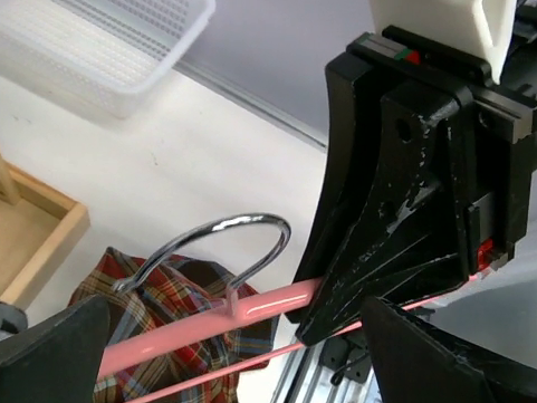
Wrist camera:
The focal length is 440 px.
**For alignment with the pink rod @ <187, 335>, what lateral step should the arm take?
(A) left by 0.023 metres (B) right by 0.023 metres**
(A) left by 0.023 metres

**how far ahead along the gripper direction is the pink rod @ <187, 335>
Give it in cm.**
1.1 centimetres

